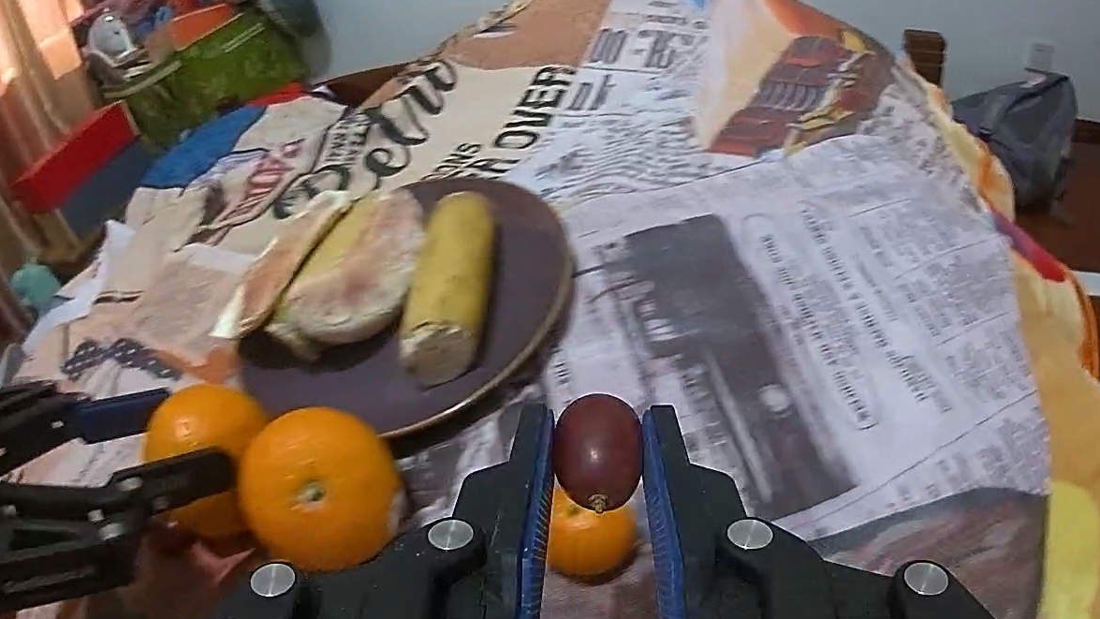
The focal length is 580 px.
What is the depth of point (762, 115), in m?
0.42
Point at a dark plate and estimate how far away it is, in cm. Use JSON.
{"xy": [360, 380], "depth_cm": 26.6}
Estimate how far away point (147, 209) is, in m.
0.83
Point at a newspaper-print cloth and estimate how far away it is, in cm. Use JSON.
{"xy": [807, 266], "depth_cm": 28.6}
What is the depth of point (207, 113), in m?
1.30
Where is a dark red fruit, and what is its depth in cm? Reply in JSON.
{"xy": [594, 456], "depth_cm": 11.0}
